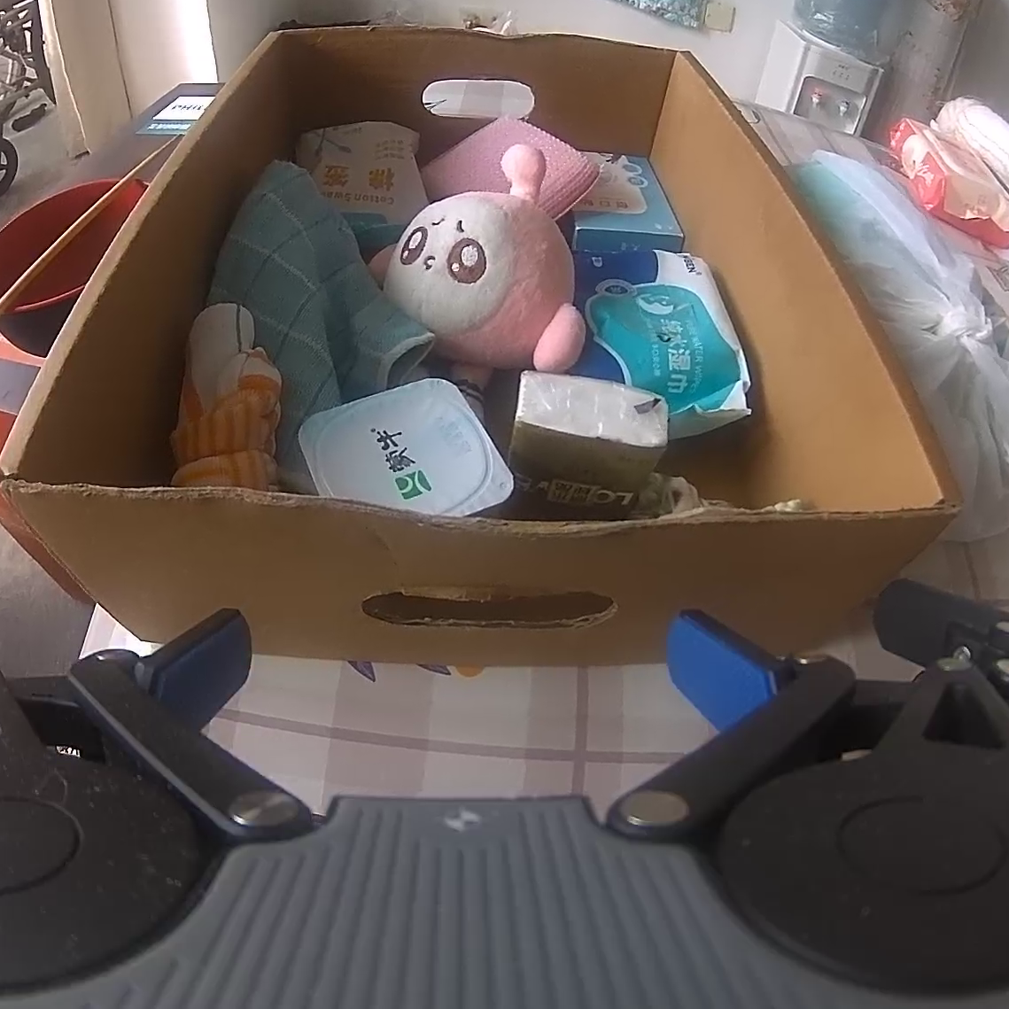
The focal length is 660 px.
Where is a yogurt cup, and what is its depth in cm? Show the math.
Position in the image: (406, 452)
Opposite edges: (315, 488), (487, 434)
Span in the image = sqrt((487 - 315)^2 + (488 - 434)^2) = 180 px
True span ≈ 6.4 cm
Distance from the camera = focal length * true span / span in the image = 660 * 6.4 / 180 = 23.5 cm
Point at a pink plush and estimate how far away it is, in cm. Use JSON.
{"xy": [481, 275], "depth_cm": 28.6}
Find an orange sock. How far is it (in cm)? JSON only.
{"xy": [228, 407], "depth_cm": 24.4}
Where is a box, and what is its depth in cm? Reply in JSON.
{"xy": [632, 567], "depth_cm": 18.1}
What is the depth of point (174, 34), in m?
1.255
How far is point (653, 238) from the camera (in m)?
0.390
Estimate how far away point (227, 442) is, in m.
0.243
